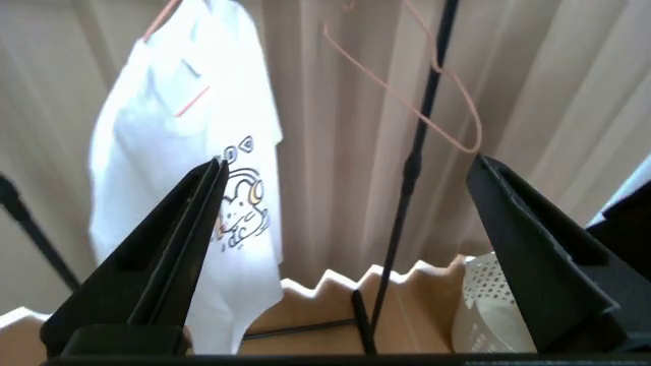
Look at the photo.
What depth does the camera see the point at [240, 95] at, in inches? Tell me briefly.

Along the camera's viewing axis, the point at [240, 95] is 23.4 in out.

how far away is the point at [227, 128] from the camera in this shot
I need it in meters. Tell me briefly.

The estimated depth of the point at [227, 128] from the camera is 0.583 m.

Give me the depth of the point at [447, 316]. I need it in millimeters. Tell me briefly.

The camera is separated from the point at [447, 316] by 1309 mm.

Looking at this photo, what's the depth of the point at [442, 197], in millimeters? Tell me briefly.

The z-distance from the camera to the point at [442, 197] is 1141 mm.

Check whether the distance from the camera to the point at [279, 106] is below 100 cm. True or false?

true

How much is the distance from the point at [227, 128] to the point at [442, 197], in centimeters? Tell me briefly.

The straight-line distance between the point at [227, 128] and the point at [442, 197] is 81.5 cm.

